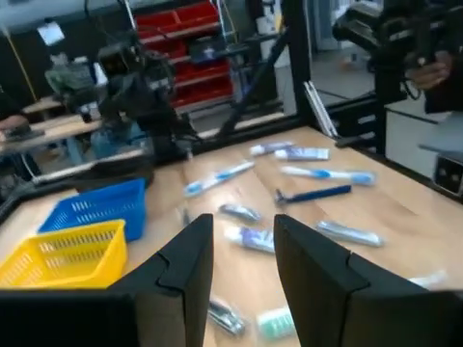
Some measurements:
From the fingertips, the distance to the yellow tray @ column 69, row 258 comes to 401 mm.
